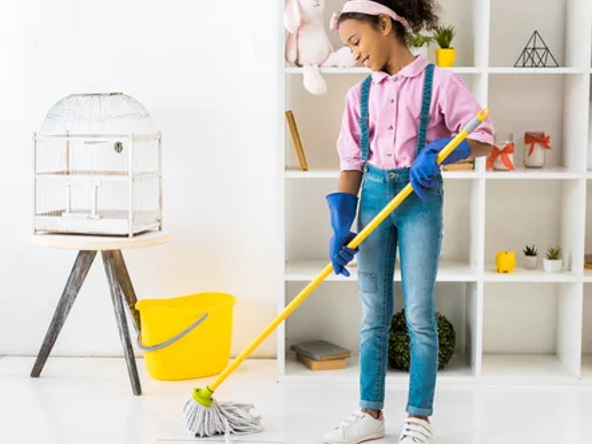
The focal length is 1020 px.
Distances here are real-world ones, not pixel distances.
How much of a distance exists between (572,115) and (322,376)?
1298 millimetres

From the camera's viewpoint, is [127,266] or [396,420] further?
[127,266]

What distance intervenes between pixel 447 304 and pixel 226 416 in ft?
4.16

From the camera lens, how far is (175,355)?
11.8ft

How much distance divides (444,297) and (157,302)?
1.10 metres

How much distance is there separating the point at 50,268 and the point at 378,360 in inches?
62.4

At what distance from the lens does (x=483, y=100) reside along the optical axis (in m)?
3.50

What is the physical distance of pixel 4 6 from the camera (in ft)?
12.6

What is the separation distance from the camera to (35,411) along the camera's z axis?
3.22 m

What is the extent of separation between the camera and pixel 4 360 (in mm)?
3895

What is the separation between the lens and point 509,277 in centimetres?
357

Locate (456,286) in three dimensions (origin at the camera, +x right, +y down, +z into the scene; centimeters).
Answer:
(62, 25, 391)

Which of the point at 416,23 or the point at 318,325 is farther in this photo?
the point at 318,325

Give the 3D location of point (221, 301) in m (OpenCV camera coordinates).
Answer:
(-0.28, 0.30, 3.83)

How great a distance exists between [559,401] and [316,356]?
0.86 meters

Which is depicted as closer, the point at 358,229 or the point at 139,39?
the point at 358,229

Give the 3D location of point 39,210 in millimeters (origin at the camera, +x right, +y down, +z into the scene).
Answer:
(-974, -43, 3873)

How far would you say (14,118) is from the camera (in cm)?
389

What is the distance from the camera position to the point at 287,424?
10.1 ft

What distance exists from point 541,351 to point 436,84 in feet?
5.20

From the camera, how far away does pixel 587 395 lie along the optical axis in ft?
11.3
